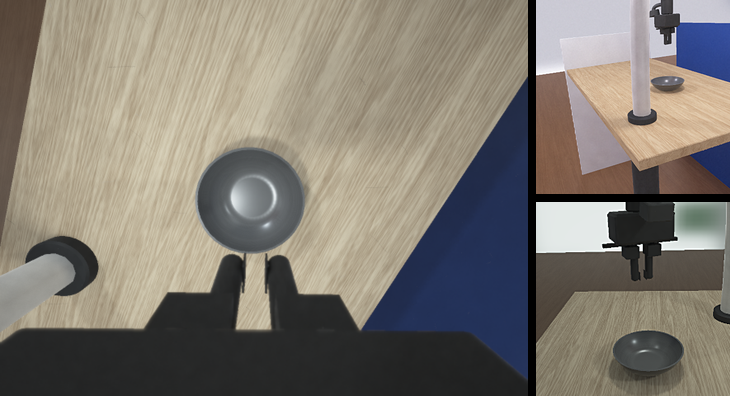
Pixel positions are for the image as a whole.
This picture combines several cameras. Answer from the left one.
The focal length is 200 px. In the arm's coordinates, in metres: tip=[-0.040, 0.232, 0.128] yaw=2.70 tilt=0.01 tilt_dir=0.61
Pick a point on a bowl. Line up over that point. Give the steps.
Bowl: pixel (250, 200)
Spot straight below the gripper: (257, 197)
Gap right in the picture: about -0.011 m
Gap up in the picture: about -0.006 m
Picture right, in the arm's axes = (cos(yaw), sin(yaw)) = (cos(2.70), sin(2.70)) = (-0.904, 0.427)
Picture up, in the arm's axes = (-sin(yaw), cos(yaw)) = (-0.427, -0.904)
Move = gap right * picture right + gap up * picture up = -0.011 * (-0.904, 0.427) + (-0.006) * (-0.427, -0.904) = (0.013, 0.001) m
New position = tip + move = (-0.040, 0.232) + (0.013, 0.001) = (-0.027, 0.233) m
Distance to move = sqrt(0.013^2 + 0.001^2) = 0.013 m
Lined up already (within 0.02 m)? 0.013 < 0.02, so yes
